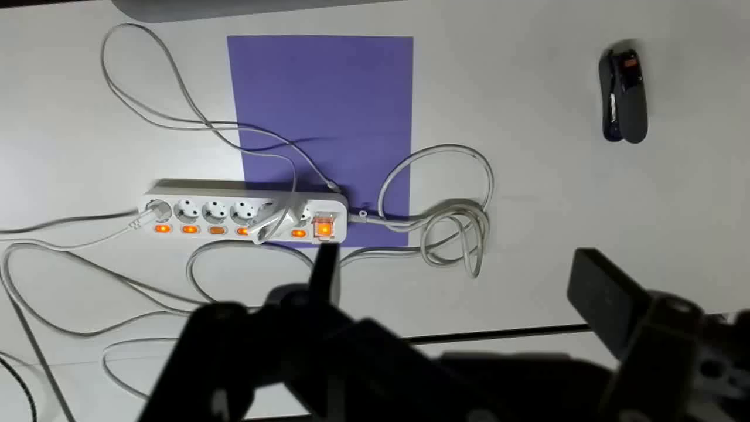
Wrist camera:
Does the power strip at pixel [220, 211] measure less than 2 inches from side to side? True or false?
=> False.
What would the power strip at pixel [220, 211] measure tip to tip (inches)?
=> 12.2 inches.
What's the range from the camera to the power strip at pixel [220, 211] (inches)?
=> 26.1 inches.
